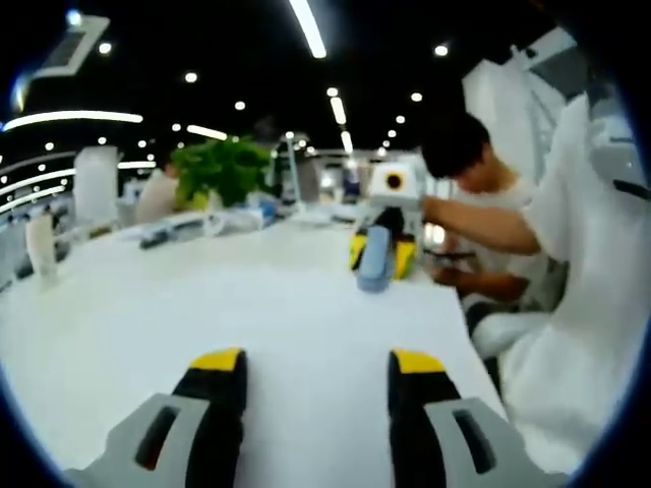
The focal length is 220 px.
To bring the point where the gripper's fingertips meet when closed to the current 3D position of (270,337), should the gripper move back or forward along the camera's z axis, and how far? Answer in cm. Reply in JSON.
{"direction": "forward", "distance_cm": 2.2}

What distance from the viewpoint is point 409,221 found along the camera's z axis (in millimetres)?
285

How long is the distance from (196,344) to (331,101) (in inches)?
181.94

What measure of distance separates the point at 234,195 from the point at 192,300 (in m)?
0.40

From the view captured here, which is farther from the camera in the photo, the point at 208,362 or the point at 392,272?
the point at 392,272

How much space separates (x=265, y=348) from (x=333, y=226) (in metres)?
0.46

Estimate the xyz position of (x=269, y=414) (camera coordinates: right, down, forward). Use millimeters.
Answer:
(-27, 81, 84)

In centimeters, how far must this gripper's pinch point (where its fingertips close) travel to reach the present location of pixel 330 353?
1.8

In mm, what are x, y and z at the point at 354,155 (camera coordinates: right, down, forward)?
(844, -2699, 5524)

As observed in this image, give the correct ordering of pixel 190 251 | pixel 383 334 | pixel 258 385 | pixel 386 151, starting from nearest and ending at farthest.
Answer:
pixel 258 385, pixel 383 334, pixel 190 251, pixel 386 151

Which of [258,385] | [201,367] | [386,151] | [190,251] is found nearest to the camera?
[201,367]

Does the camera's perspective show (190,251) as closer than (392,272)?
No

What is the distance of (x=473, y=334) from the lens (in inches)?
11.62

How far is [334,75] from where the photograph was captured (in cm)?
265.7

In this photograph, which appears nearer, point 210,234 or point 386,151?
point 210,234

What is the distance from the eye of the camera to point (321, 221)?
0.54 meters

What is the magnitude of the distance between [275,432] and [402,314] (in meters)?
0.14

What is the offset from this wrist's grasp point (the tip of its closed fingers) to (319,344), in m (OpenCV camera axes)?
(0.000, 0.013, 0.017)

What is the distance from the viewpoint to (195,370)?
7.5 centimetres

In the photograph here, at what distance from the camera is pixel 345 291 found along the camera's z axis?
218mm

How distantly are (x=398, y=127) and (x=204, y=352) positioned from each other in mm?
5786

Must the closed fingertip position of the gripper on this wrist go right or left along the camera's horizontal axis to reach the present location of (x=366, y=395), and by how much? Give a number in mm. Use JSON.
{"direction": "right", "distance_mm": 25}

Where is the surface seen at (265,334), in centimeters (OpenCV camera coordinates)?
(-4.3, 6.1, 14.9)

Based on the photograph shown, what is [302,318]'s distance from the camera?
171 millimetres

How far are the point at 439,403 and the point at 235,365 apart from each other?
88mm

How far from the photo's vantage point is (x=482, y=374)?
0.09 m

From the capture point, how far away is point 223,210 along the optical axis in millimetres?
534
